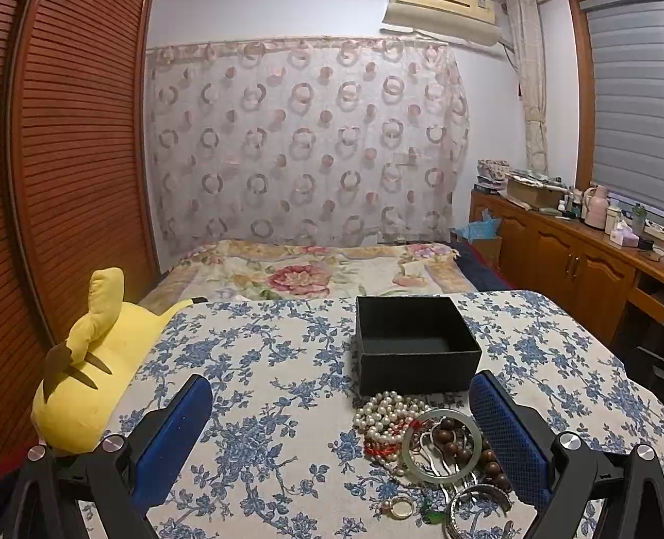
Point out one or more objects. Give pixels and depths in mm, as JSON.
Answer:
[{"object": "yellow plush toy", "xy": [88, 368], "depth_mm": 440}, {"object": "open black square box", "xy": [413, 342], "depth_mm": 413}]

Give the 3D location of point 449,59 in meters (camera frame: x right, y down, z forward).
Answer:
(0.856, -1.584, 1.863)

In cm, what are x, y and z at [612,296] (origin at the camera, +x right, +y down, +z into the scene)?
(126.0, 9.8, 100.9)

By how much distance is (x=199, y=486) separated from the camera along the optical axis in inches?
8.12

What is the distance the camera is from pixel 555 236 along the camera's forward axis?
1.410 metres

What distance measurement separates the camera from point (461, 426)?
0.807 ft

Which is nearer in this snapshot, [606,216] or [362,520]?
[362,520]

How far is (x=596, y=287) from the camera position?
3.648 feet

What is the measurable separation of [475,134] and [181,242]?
7.835ft

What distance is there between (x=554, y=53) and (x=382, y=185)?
1744 mm

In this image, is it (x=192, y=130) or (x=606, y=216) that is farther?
(x=192, y=130)

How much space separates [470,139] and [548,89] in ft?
2.580

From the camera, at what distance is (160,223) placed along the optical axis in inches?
83.52

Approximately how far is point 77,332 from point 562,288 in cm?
191.2

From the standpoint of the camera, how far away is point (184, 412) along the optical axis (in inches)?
3.35

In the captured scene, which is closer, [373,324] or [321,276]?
[373,324]

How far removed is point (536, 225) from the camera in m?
1.572

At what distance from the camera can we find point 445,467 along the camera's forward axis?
0.225m
